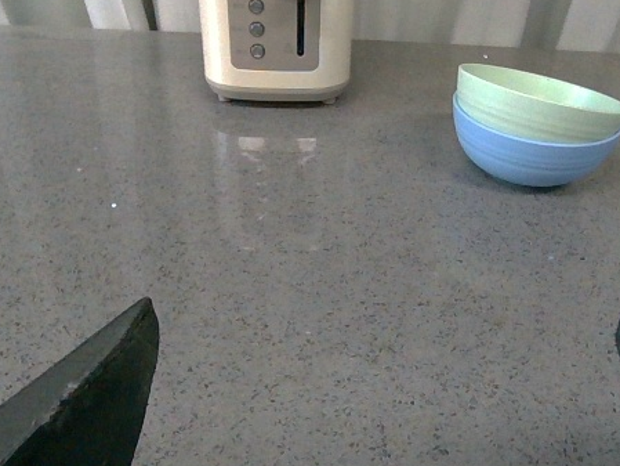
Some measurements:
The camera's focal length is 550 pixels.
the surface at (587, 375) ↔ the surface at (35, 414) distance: 286 mm.
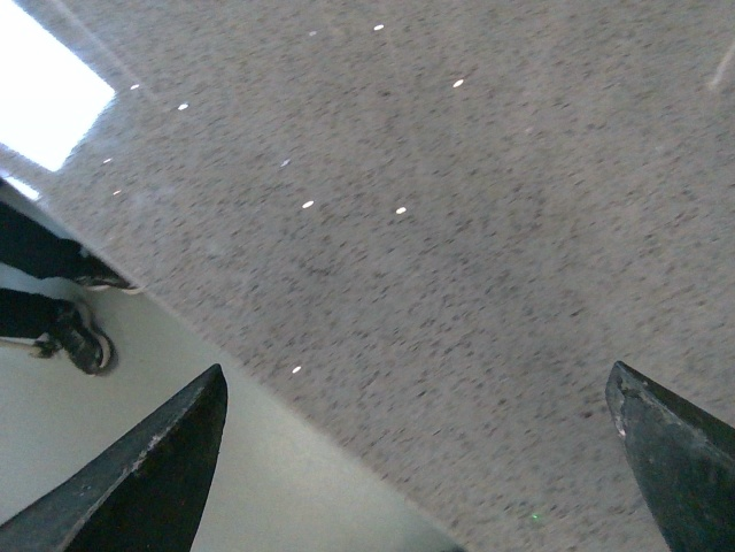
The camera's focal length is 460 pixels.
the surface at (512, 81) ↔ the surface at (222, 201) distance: 178 mm.
